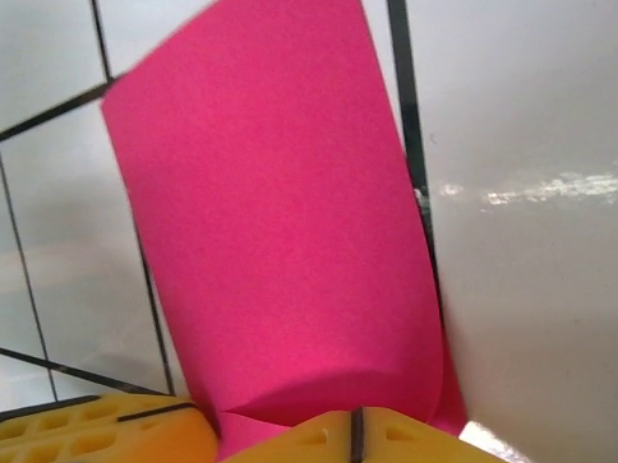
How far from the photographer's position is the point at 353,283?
107 millimetres

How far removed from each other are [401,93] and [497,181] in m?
0.024

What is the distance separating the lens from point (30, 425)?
149mm

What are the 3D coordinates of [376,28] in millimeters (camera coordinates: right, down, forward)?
(12, -37, 93)

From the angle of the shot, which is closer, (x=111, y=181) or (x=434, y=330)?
(x=434, y=330)

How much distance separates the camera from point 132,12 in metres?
0.142

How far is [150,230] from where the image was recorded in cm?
15.5

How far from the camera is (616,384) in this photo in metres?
0.075

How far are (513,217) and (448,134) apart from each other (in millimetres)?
18

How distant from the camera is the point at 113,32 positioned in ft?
0.493

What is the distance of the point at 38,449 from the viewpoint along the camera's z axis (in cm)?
13.3

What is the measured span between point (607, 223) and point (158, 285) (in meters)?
0.125

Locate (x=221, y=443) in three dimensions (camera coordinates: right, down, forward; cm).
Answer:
(-2.6, 6.3, 15.0)

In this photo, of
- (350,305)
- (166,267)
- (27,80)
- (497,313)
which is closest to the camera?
(497,313)

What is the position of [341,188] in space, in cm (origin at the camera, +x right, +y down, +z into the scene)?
(0.7, -0.9, 10.4)

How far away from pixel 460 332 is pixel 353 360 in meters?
0.028

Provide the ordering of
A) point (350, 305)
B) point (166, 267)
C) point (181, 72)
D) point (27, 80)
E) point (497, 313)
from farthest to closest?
point (27, 80) > point (166, 267) > point (181, 72) > point (350, 305) > point (497, 313)

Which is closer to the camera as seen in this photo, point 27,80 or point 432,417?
point 432,417

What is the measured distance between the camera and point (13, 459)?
12.8 centimetres

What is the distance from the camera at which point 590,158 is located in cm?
7.2

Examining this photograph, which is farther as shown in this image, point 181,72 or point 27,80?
point 27,80

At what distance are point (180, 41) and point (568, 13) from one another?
92mm

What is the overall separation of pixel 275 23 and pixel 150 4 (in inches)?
1.83
